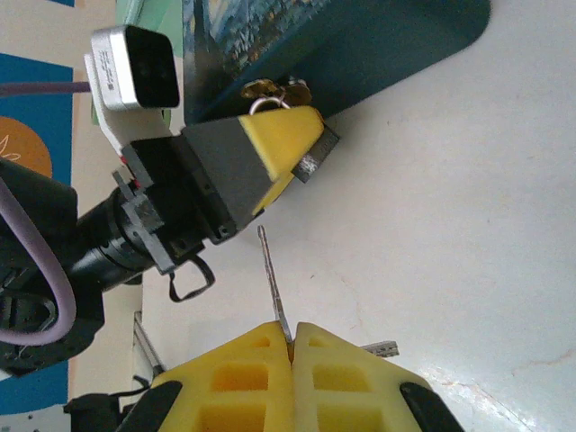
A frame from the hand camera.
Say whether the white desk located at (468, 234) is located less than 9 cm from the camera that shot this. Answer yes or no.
No.
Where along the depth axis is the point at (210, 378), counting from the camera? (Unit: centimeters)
6.7 cm.
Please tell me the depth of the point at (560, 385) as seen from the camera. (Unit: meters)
0.123 m.
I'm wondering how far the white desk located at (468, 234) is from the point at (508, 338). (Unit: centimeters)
4.4 cm.
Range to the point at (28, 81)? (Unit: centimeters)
61.7 cm.
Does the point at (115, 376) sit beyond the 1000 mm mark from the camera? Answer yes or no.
No.
